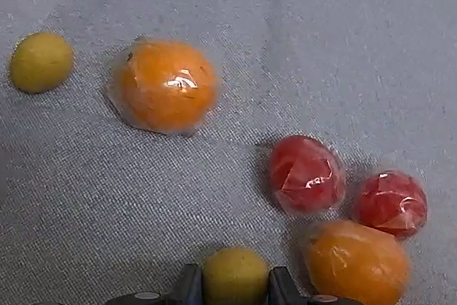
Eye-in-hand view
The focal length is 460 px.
1. Listing them right to left as the camera sees them, which should I name first, the small yellow-green round fruit seen at [42, 60] or the red plastic-wrapped fruit seen at [307, 182]?
the red plastic-wrapped fruit
2. To tow the orange seen at [351, 259] closer to the centre of the photo, which side of it should the rope be tied to, left or right?
left
3. A box must be placed so both the small yellow-green round fruit seen at [42, 60] and the orange seen at [351, 259] are to its left in the image. Which one should it sit just beside, the orange seen at [351, 259] or the small yellow-green round fruit seen at [42, 60]?
the orange
4. Suppose another picture is butted against this photo's left edge. Is the red plastic-wrapped fruit seen at [307, 182] nearer that shared border than the opposite edge?
no
